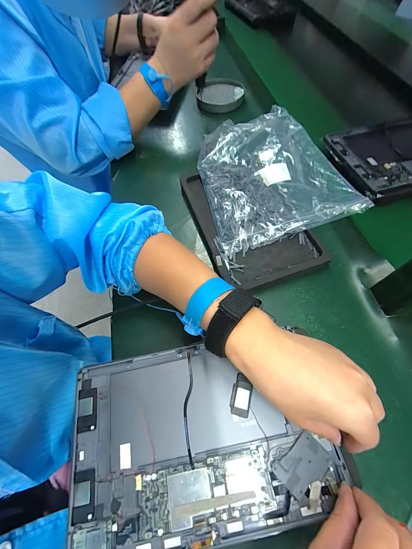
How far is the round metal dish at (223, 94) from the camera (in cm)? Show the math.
Edges: (196, 96), (244, 96)
Physical size ~ 11.7 cm
Apparent size = 244 - 196 = 48 px
Focal length ~ 230 px
Depth = focal length * physical size / apparent size = 230 * 11.7 / 48 = 56.1 cm
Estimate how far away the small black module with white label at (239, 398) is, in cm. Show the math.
Edges: (243, 375), (236, 416)
Physical size ~ 4.5 cm
Apparent size = sqrt((243 - 236)**2 + (416 - 375)**2) = 42 px
Depth = focal length * physical size / apparent size = 230 * 4.5 / 42 = 24.6 cm
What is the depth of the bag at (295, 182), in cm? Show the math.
Edges: (222, 251), (369, 199)
Physical size ~ 26.9 cm
Apparent size = sqrt((369 - 222)**2 + (251 - 199)**2) = 156 px
Depth = focal length * physical size / apparent size = 230 * 26.9 / 156 = 39.7 cm
